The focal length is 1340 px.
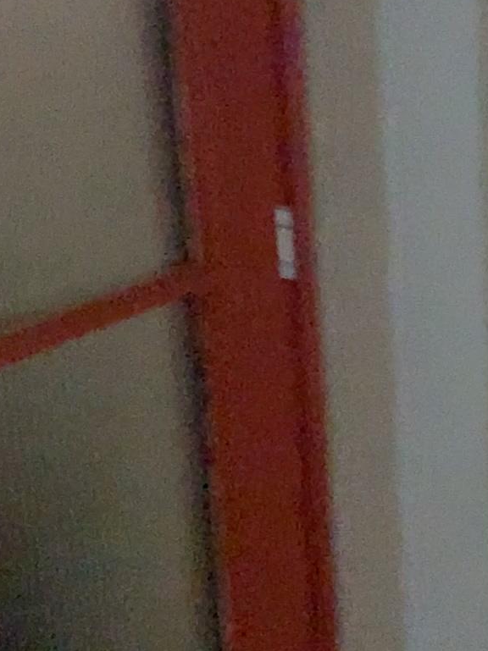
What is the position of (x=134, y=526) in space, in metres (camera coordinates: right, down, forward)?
(-0.15, 0.28, 1.92)

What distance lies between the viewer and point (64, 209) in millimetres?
1811

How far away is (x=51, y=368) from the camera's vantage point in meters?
1.88

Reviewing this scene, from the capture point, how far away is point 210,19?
146 centimetres

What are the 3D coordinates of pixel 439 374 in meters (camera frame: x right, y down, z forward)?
(0.27, 0.07, 1.83)

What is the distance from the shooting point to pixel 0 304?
5.97 ft

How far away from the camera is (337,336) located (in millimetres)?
1683

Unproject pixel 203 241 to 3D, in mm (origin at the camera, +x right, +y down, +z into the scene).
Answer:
(-45, -96, 1532)

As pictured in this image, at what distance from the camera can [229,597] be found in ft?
5.39

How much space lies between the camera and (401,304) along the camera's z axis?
69.3 inches

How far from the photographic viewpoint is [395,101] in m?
1.67

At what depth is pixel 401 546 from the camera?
1820 mm
